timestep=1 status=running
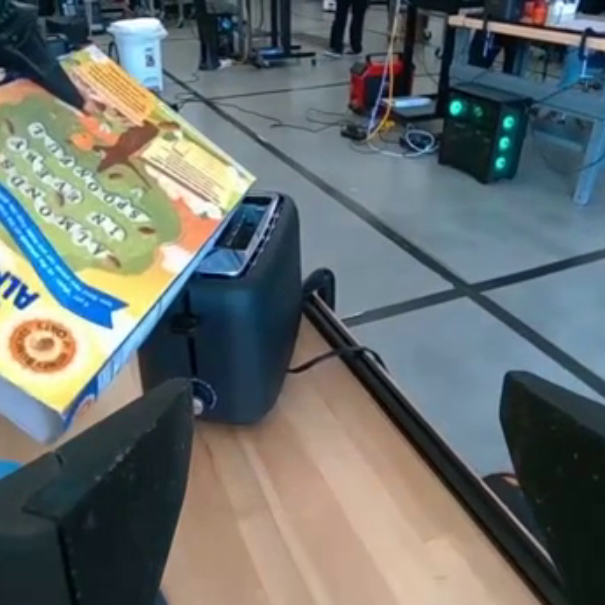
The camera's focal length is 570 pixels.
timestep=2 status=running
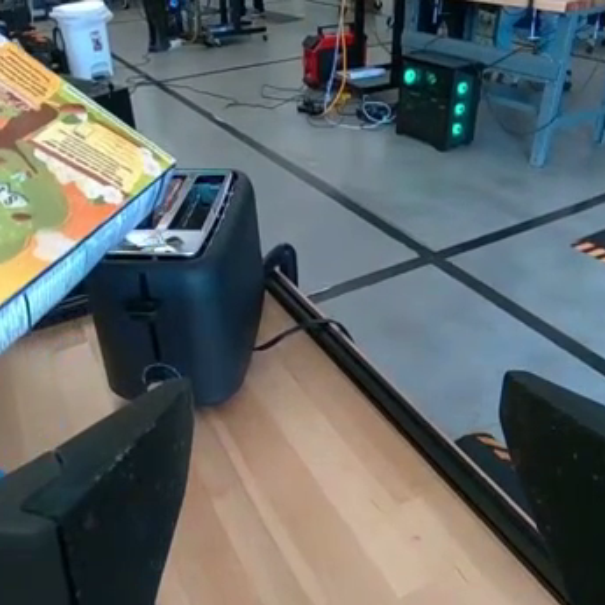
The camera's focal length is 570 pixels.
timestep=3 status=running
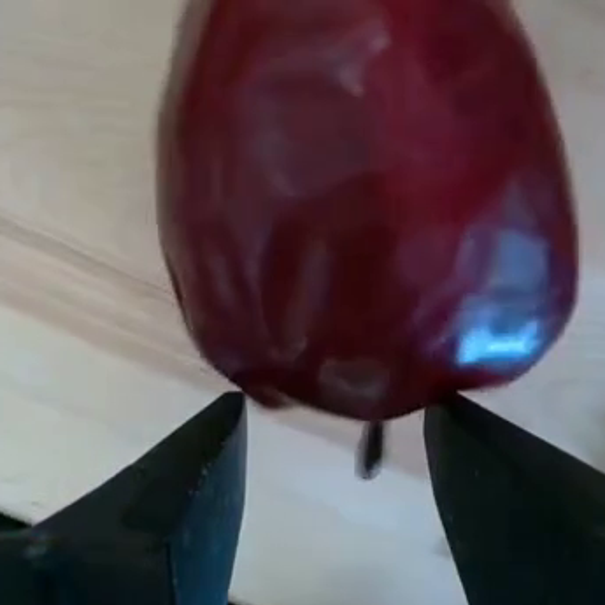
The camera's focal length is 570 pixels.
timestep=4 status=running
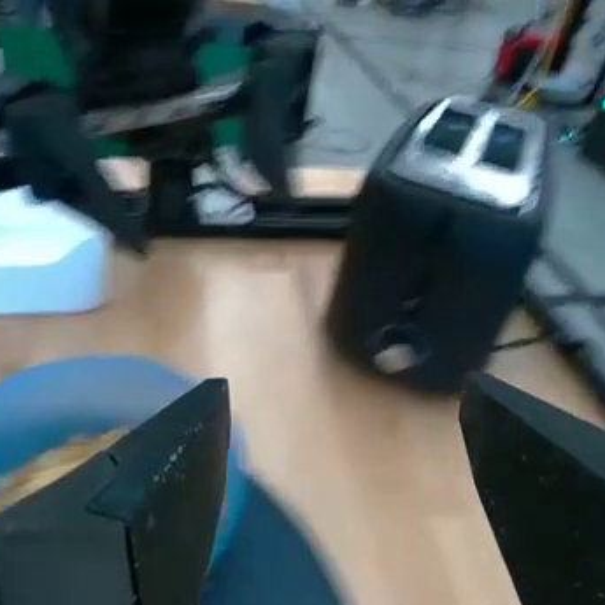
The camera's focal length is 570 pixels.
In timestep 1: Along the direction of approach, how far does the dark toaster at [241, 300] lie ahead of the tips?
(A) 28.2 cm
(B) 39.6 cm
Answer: B
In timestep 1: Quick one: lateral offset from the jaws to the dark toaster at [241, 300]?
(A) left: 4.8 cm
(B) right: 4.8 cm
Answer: A
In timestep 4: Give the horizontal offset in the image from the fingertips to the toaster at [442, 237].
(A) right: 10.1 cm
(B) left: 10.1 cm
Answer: A
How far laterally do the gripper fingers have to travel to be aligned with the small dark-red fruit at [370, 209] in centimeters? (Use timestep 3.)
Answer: right: 0.3 cm
